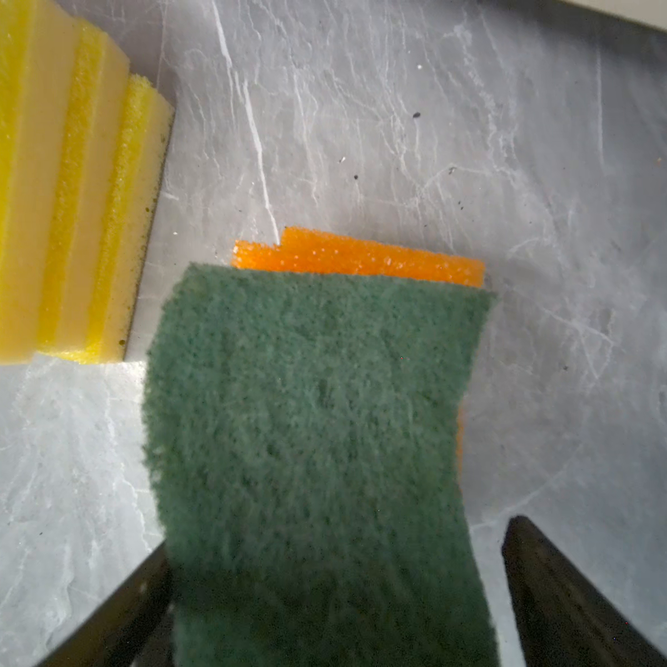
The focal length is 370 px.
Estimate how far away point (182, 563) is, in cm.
7.1
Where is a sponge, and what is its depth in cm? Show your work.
Position in the image: (146, 112)
Endpoints: (87, 363), (159, 94)
Span in pixels = √((159 − 87)² + (363 − 94)²) = 278 px
True span ≈ 11.4 cm
Depth = focal length × true span ÷ span in pixels = 370 × 11.4 ÷ 278 = 15.2 cm
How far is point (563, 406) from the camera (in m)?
0.160
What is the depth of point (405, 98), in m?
0.171
